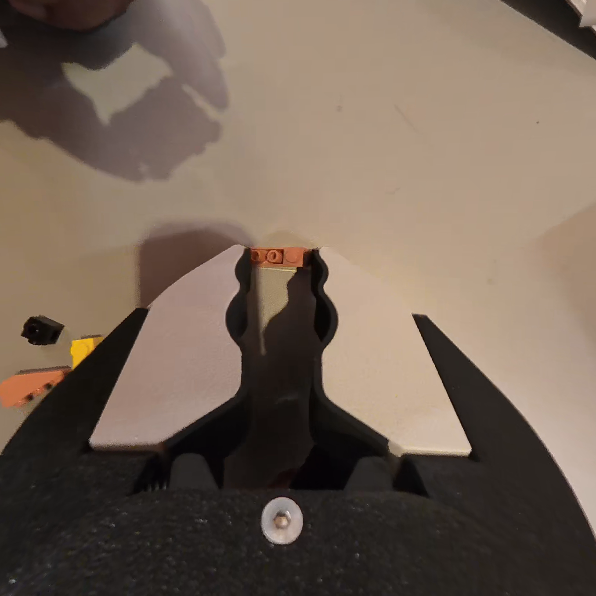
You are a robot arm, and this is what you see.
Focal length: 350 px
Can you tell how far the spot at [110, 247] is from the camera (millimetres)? Approx. 143 mm
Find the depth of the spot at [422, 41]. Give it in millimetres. Approx. 154 mm
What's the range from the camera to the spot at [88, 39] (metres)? Approx. 0.14 m
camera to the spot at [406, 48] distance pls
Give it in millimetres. Approx. 153 mm
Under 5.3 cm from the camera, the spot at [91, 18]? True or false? False
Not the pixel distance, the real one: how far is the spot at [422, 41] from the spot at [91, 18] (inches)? Approx. 6 in
